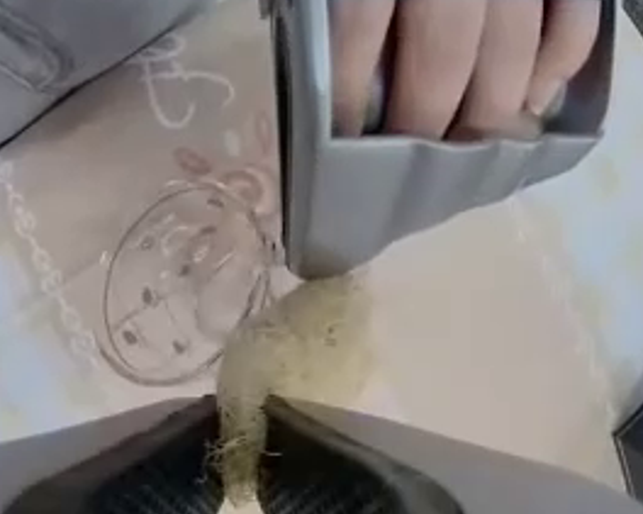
farther of the spot at pixel x=93, y=40 and the spot at pixel x=35, y=271:
The spot at pixel x=35, y=271.
depth at the spot at pixel x=551, y=354:
264 millimeters.
the spot at pixel x=434, y=373 distance from viewpoint:
253 millimeters.
the spot at pixel x=76, y=249 distance to camera:
226 millimeters.
true distance the spot at pixel x=35, y=271 to the spot at pixel x=20, y=356:
69 millimeters.
